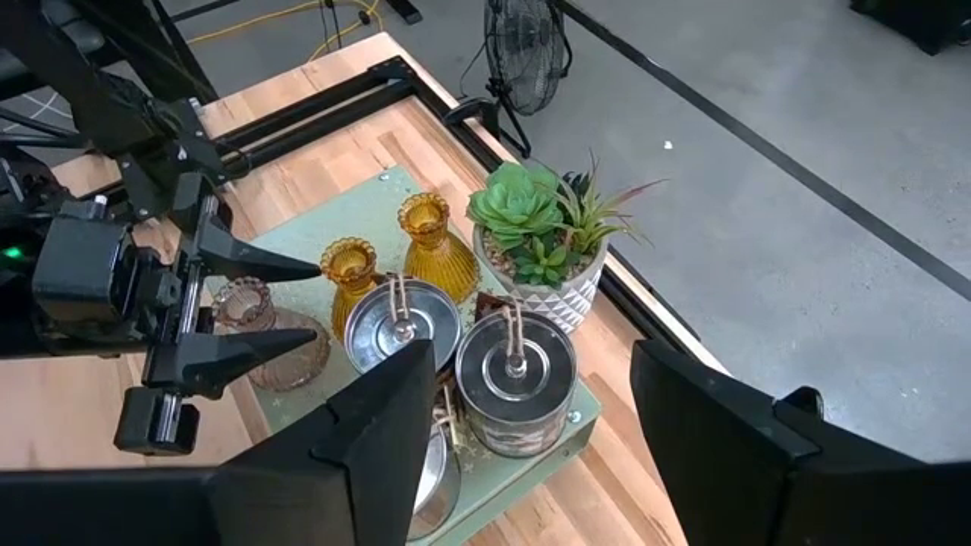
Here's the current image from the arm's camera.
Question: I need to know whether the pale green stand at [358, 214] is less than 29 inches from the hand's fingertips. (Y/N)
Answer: Y

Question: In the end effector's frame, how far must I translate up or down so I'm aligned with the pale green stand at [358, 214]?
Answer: down by 2.4 inches

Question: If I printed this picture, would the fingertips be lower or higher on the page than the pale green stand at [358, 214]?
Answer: lower

